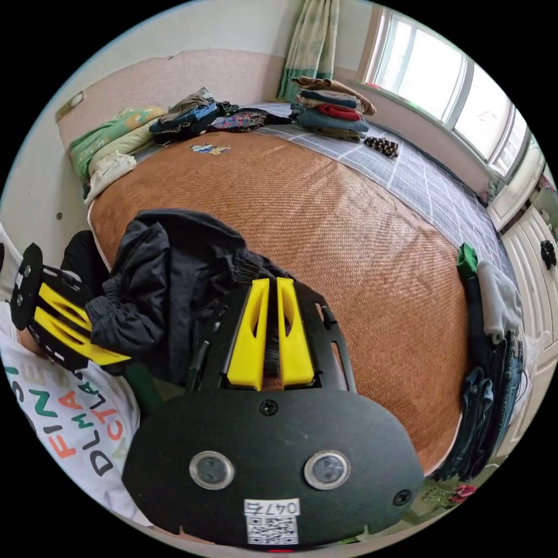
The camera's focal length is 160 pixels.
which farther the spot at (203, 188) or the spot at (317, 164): The spot at (317, 164).
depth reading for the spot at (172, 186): 42.1 cm.
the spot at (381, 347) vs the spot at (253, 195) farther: The spot at (253, 195).
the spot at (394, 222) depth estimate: 48.1 cm.
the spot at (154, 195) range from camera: 39.9 cm.
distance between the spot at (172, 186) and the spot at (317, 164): 55.6 cm.
